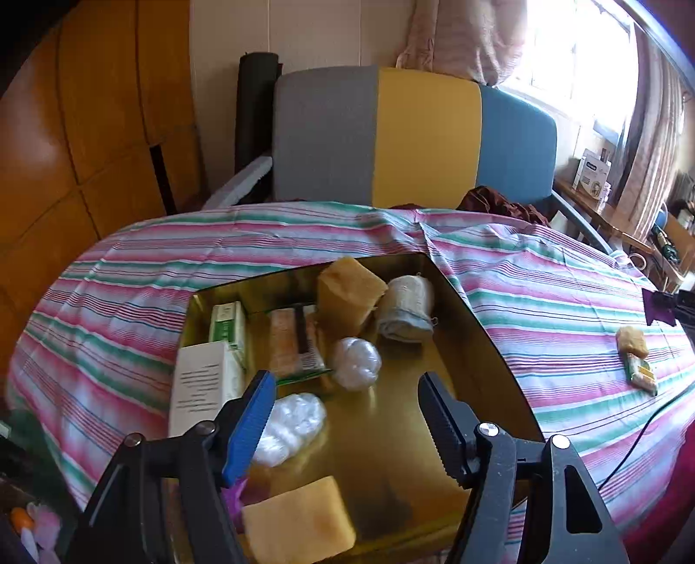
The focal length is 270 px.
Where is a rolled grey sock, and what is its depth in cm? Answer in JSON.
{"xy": [406, 308], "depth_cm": 25.6}
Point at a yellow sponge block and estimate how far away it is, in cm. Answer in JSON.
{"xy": [348, 293], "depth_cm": 23.6}
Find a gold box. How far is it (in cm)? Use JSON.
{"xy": [487, 343], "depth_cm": 21.7}
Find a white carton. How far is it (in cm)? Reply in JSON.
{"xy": [200, 386], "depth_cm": 18.1}
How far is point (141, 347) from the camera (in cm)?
26.9
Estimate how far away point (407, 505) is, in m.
0.17
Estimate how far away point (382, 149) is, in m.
0.81
